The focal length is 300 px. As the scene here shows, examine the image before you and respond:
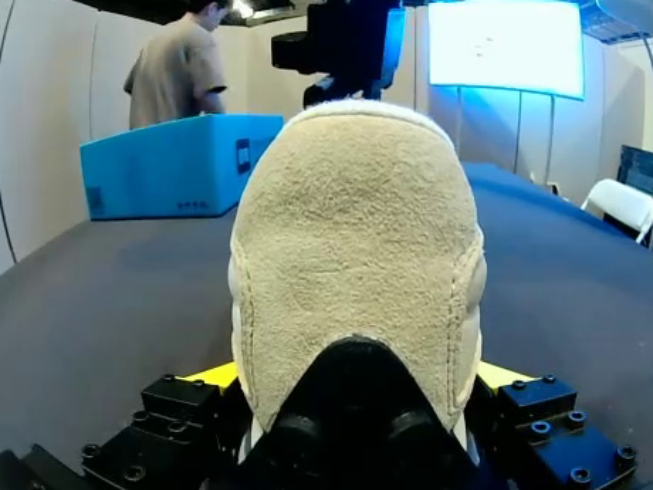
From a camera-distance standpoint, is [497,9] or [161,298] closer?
[161,298]

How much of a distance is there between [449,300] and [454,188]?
1.21 inches

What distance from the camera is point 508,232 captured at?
320mm

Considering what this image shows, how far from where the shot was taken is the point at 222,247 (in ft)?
0.991

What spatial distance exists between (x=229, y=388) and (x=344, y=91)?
22.4 cm

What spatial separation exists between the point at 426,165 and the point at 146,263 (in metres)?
0.292

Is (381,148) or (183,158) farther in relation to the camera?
(183,158)

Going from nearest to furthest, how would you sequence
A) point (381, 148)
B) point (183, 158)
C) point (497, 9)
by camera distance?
point (381, 148)
point (183, 158)
point (497, 9)

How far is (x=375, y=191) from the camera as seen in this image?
7.4 centimetres

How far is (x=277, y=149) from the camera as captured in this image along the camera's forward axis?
8.0 cm

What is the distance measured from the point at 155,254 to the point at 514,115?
7.662 feet

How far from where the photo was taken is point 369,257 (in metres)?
0.075

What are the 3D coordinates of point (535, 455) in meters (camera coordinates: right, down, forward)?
(0.048, 0.051, 0.045)

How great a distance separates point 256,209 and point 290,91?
2.649m

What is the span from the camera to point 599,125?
150.5 centimetres

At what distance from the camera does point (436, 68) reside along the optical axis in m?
1.706

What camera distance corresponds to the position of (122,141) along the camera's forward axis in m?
0.366

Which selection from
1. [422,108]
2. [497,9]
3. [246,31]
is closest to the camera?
[497,9]

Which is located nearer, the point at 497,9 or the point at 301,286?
the point at 301,286

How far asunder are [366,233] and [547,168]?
6.588ft

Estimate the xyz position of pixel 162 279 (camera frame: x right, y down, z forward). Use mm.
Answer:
(-149, 30, 241)

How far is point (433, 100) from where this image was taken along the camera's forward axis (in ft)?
6.435

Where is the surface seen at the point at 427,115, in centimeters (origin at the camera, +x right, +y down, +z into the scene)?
(75.1, -99.2, 204.5)
